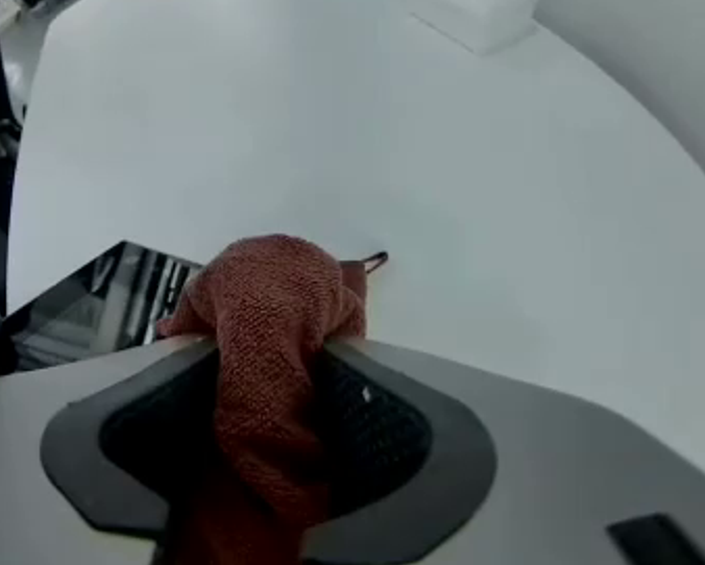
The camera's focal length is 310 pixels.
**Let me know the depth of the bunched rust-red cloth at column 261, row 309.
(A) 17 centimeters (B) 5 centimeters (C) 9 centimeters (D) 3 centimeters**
C

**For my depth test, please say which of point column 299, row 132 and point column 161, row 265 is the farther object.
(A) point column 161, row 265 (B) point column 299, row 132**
B

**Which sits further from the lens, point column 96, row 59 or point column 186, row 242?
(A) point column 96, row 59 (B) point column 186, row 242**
A

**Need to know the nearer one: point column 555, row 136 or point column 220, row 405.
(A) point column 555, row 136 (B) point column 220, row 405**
B

